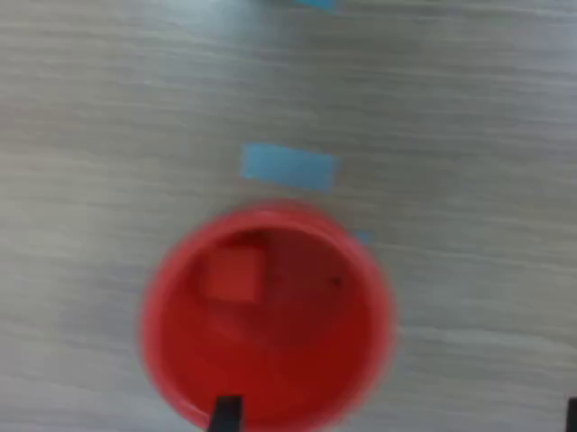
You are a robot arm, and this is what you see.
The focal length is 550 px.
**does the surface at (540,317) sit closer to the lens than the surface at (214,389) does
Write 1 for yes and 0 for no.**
0

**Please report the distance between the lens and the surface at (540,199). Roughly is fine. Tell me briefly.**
267 mm from the camera.

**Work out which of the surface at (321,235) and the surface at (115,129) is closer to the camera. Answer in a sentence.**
It looks like the surface at (321,235) is nearer.

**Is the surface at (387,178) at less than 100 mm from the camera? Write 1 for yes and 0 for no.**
0

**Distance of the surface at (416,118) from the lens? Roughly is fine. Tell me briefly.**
About 260 mm.

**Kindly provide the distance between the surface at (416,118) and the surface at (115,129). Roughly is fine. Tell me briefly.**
Roughly 143 mm in a straight line.

